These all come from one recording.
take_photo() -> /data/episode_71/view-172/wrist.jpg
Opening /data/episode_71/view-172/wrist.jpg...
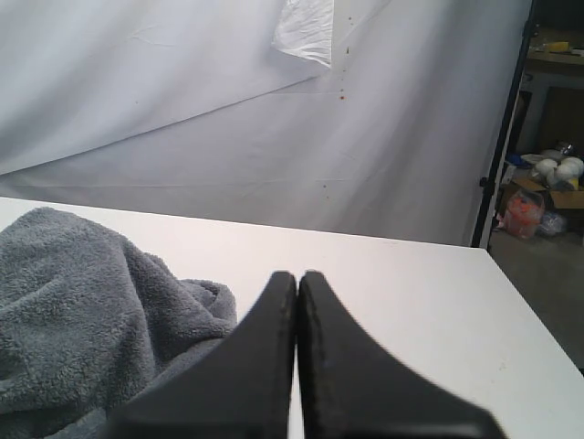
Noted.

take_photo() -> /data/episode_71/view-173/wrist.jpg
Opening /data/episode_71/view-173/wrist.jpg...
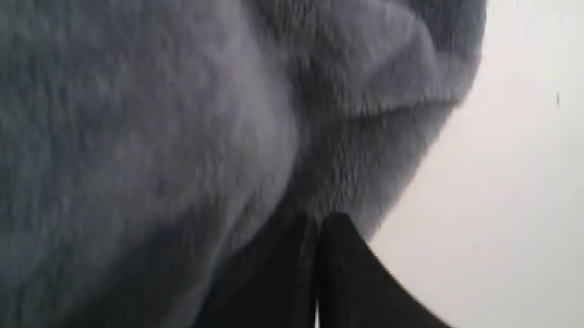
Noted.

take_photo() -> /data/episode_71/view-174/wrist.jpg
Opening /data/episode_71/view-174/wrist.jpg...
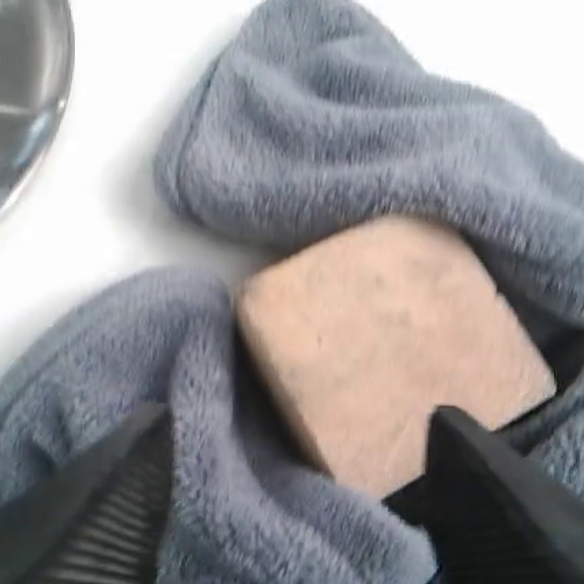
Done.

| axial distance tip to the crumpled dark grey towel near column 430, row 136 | 14.5 cm |
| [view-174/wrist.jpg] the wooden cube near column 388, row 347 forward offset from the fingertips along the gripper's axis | 9.3 cm |
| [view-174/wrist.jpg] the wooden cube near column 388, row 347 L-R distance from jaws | 3.0 cm to the right |
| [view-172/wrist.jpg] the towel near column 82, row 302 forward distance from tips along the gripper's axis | 18.3 cm |
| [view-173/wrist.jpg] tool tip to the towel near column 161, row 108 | 5.7 cm |
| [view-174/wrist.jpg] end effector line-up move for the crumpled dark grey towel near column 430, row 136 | 5.0 cm to the right, 4.4 cm up |
